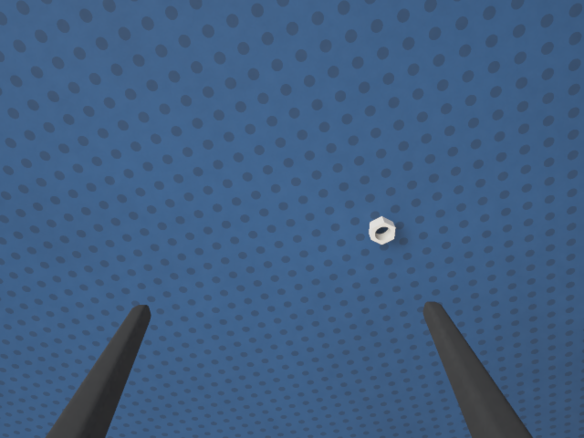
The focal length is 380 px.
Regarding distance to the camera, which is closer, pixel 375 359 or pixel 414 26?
pixel 414 26

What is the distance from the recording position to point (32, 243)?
0.540 feet

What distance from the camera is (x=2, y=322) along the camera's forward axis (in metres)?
0.189

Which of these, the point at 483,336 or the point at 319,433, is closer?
the point at 483,336

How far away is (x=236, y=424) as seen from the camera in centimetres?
23.5

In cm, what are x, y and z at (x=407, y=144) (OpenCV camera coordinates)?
(4.3, -2.8, 14.2)

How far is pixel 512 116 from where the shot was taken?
5.40 inches

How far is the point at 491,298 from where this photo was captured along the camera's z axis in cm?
18.2

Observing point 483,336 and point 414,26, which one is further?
point 483,336

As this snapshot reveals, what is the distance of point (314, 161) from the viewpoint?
146mm

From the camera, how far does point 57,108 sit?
0.442 feet

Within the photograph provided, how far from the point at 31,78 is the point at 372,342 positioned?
0.186m

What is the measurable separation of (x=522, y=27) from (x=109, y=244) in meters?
0.176

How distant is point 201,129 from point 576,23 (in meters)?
0.130

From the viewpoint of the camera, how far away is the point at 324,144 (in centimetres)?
14.2

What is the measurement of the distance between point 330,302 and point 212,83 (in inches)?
4.41

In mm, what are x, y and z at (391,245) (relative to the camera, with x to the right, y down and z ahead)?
(44, 12, 166)
